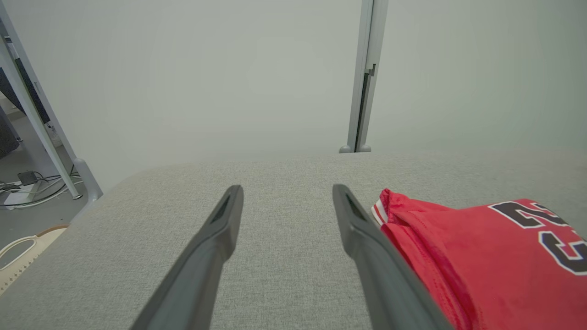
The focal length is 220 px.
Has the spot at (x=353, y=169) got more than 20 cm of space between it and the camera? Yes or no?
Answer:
yes
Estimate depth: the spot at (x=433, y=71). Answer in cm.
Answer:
The depth is 68.7 cm.
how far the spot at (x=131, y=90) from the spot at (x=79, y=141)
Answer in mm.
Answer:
approx 299 mm
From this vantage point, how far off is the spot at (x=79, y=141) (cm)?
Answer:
Looks like 75.5 cm.
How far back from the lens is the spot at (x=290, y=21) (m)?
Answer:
The spot at (x=290, y=21) sits about 0.614 m away.
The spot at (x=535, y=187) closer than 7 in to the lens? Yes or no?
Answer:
no
